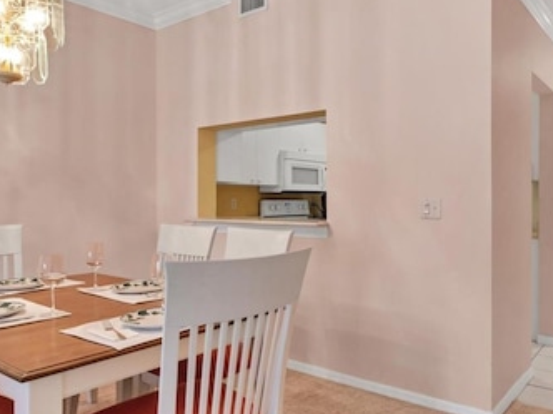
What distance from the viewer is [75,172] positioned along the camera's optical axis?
385cm

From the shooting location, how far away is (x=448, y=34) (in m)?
2.51

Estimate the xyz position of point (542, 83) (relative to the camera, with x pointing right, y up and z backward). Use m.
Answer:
(1.88, 0.87, -3.28)

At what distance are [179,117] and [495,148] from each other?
261 centimetres

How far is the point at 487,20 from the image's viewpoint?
237cm

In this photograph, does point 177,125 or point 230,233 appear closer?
point 230,233

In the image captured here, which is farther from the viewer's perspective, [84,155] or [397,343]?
[84,155]

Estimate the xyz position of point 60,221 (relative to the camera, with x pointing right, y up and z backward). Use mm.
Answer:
(-1531, -120, -3764)

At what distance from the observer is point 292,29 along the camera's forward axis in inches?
129

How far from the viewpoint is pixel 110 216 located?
4.03 meters

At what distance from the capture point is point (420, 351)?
102 inches

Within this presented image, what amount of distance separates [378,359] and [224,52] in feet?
8.14

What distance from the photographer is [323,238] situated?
3105 mm

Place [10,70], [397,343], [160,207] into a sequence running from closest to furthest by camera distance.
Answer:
[10,70] < [397,343] < [160,207]

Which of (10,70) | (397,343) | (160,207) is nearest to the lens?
(10,70)

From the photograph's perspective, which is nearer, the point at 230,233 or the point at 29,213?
the point at 230,233

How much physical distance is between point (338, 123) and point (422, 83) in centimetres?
59

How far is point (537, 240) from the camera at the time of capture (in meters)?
3.65

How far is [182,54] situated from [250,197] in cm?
148

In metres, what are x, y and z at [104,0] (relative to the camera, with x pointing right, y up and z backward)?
(-1.26, 1.54, -3.95)

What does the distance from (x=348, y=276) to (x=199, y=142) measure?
175 centimetres

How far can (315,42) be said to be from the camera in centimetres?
315

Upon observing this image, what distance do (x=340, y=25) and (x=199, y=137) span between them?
4.95 feet
